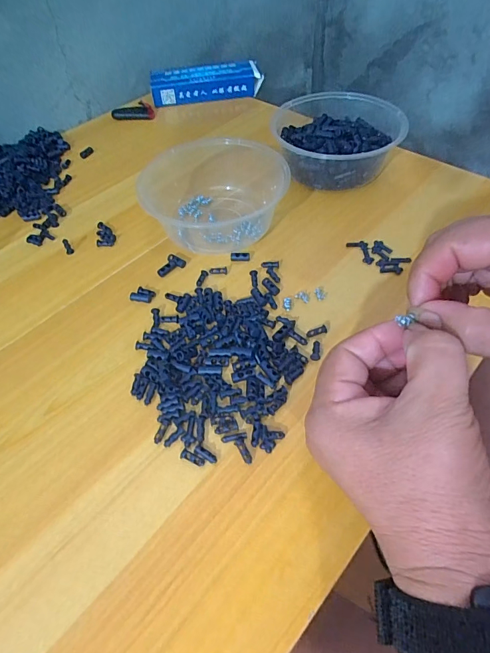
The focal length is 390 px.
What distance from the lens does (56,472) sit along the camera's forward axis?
260 millimetres

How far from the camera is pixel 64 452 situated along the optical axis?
267mm

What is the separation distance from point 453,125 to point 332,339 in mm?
690

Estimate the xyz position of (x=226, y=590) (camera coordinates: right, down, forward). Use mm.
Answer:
(-10, 147, 219)

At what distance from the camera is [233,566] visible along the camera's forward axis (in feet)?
0.741

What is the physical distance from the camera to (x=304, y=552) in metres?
0.229

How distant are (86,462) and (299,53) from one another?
2.806ft

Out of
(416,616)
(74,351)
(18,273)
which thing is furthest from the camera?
(18,273)

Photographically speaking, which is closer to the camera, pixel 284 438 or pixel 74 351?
pixel 284 438

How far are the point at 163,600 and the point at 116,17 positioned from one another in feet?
2.128

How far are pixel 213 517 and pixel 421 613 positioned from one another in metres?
0.130

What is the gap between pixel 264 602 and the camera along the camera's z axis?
216mm

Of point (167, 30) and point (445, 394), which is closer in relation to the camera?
point (445, 394)

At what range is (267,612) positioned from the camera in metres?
0.213

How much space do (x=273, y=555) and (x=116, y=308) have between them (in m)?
0.228

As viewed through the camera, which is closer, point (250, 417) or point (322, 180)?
point (250, 417)

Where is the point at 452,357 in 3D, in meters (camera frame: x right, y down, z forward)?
(0.088, 0.013, 0.167)

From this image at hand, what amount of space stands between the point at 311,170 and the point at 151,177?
16.8 cm

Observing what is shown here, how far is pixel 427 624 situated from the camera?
0.458 ft

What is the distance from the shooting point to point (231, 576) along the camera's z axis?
0.223 metres

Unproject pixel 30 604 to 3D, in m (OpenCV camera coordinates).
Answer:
(-0.119, 0.155, 0.218)

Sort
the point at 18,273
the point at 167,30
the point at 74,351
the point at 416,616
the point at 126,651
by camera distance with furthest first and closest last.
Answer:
the point at 167,30 → the point at 18,273 → the point at 74,351 → the point at 126,651 → the point at 416,616

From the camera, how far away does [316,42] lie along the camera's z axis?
30.47 inches
